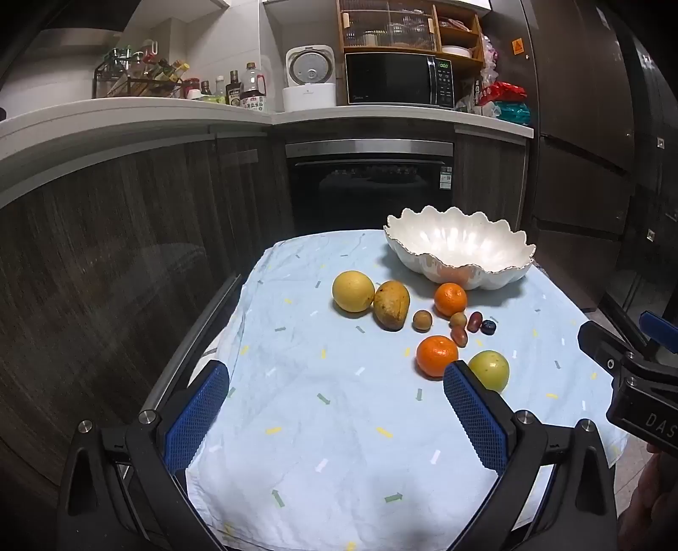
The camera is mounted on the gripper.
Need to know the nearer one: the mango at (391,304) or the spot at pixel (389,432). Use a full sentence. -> Of the mango at (391,304) and the spot at pixel (389,432), the lower depth value goes to the spot at pixel (389,432).
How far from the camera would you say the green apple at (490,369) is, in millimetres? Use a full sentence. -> Along the camera's viewing axis, the green apple at (490,369) is 203 mm out.
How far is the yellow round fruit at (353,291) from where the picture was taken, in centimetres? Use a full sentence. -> The yellow round fruit at (353,291) is at a depth of 32.6 cm.
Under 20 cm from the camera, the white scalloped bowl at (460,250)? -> nope
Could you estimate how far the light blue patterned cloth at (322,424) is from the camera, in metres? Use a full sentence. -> Looking through the camera, the light blue patterned cloth at (322,424) is about 0.213 m away.
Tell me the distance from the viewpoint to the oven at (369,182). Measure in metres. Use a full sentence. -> Seen from the camera, the oven at (369,182) lies at a depth of 0.848 m.
